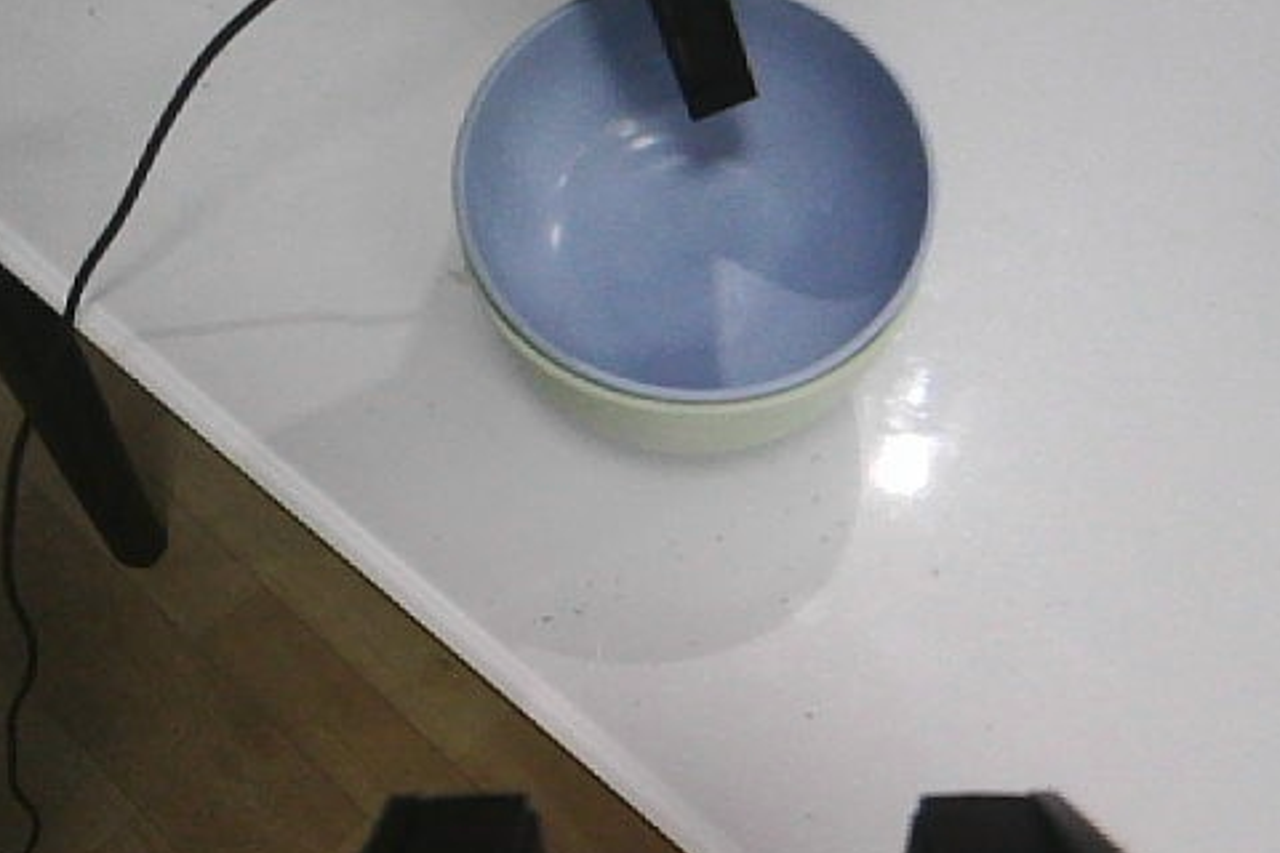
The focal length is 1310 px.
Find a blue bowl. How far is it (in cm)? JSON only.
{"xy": [670, 257], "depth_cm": 42.4}
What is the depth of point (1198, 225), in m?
0.465
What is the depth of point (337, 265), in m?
0.444
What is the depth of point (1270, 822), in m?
0.358
